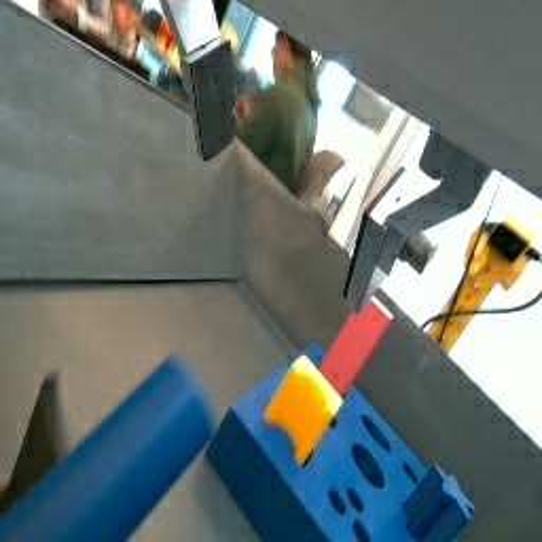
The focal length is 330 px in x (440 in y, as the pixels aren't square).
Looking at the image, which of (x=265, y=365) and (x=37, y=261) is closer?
(x=37, y=261)

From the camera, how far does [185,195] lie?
0.506m

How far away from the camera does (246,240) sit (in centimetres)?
62.1

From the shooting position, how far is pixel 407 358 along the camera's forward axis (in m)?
0.497

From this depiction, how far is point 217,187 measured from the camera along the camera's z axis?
22.74 inches

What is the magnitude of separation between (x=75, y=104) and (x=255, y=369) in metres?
0.323

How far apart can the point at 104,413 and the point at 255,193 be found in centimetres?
42.3

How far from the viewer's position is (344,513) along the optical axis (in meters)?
0.285

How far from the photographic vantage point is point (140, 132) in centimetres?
44.5

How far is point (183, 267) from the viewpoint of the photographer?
0.486 meters

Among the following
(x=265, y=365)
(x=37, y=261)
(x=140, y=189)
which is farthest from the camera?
(x=265, y=365)

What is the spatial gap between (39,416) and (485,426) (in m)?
0.513

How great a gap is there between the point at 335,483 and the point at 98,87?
0.422 meters

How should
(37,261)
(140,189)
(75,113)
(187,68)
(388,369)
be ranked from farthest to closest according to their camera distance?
(388,369) → (140,189) → (75,113) → (37,261) → (187,68)

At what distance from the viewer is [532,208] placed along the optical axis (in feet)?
2.605

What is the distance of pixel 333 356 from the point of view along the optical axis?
16.57 inches

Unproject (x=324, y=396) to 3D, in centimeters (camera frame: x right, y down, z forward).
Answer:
(5.3, 8.3, 28.9)

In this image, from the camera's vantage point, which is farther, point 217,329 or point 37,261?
point 217,329

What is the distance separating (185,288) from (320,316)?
224mm

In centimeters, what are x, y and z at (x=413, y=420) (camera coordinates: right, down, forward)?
(21.9, 16.5, 48.2)

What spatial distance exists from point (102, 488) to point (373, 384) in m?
0.447

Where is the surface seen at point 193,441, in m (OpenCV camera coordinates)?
(-0.034, 0.061, 0.156)

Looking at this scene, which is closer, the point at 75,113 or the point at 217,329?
the point at 75,113
